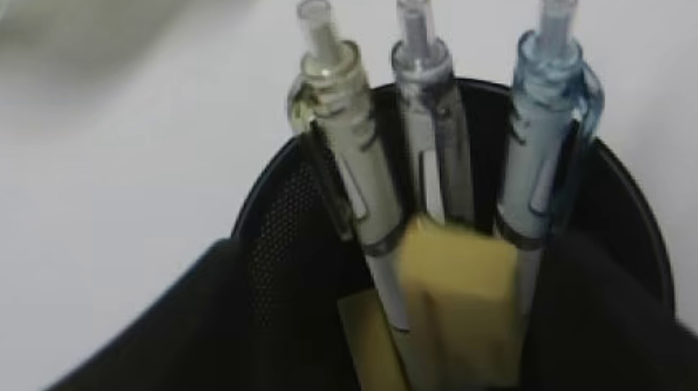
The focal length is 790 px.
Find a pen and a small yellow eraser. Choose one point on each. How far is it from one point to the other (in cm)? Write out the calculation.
Pen: pixel (555, 88), depth ≈ 11.3 cm
Small yellow eraser: pixel (456, 273), depth ≈ 14.8 cm
Offset in the image plane ≈ 3.5 cm
Depth offset = 14.8 - 11.3 = 3.5 cm
Total distance = sqrt(offset in the image plane^2 + depth offset^2) = sqrt(3.5^2 + 3.5^2) = 4.9 cm
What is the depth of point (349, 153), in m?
0.139
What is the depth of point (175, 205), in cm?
24.9
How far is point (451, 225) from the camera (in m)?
0.151
